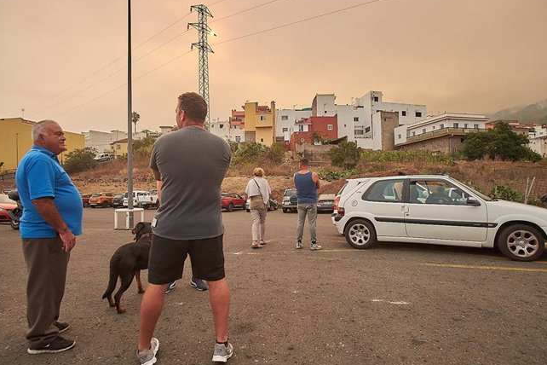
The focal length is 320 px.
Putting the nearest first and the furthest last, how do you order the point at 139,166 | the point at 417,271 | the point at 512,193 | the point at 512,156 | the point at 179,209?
the point at 179,209
the point at 417,271
the point at 512,193
the point at 512,156
the point at 139,166

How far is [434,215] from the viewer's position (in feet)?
20.6

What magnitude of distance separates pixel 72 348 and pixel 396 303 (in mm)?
3325

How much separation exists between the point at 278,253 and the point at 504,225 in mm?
4170

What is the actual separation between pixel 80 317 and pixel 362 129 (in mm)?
59884

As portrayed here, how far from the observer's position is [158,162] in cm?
249

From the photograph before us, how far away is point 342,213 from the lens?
7.12 meters

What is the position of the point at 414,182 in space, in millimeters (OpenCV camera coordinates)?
(2916, 10, 6668)

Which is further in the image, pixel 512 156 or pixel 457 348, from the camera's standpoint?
pixel 512 156

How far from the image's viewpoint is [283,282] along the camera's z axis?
4.53 metres

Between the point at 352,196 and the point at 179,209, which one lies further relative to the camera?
the point at 352,196

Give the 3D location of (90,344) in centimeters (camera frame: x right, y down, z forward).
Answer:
(-163, 144, 284)

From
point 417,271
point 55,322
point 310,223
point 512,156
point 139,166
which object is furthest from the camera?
point 139,166

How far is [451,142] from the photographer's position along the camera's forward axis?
46.6 meters

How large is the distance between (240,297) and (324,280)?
1.28 metres

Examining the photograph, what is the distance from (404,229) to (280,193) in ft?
64.1

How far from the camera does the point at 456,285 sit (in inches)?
171

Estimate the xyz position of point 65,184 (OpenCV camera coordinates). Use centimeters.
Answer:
(-192, 2, 294)

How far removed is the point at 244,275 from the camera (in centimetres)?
495

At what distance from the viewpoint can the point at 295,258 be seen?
235 inches

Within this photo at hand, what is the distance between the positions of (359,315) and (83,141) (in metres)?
73.5

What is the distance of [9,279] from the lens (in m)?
4.92

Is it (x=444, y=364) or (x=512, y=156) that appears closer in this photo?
(x=444, y=364)
